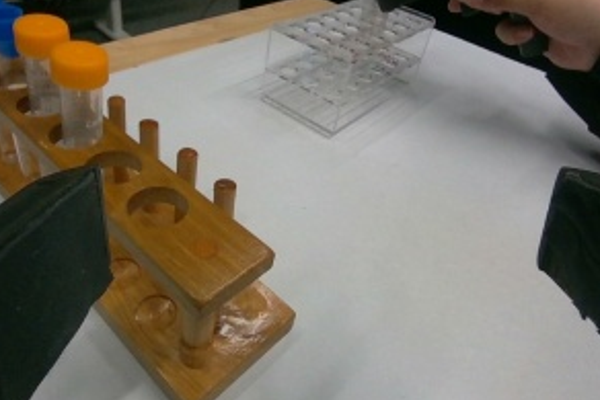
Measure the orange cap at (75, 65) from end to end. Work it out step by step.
True size: about 2.0 cm
Edge pixels: (50, 65), (107, 65)
Size in pixels = 107 - 50 = 57 px
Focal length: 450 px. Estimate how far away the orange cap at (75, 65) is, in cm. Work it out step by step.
Depth = focal length * true size / size in pixels = 450 * 2.0 / 57 = 15.8 cm
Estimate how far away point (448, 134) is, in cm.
40.9
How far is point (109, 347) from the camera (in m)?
0.21
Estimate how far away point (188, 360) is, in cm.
19.0
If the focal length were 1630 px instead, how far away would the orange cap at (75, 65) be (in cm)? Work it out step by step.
Depth = focal length * true size / size in pixels = 1630 * 2.0 / 57 = 57.2 cm
